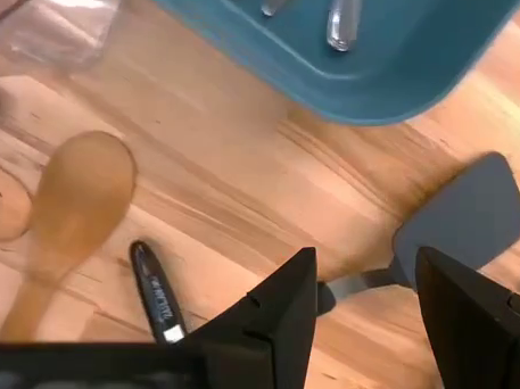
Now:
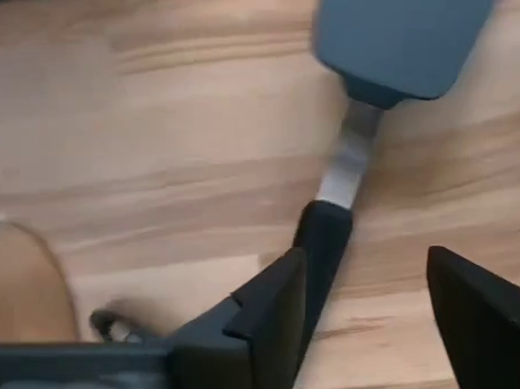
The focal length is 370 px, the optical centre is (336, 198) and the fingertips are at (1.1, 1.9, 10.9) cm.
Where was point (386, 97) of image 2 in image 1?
[399, 279]
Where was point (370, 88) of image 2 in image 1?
[398, 270]
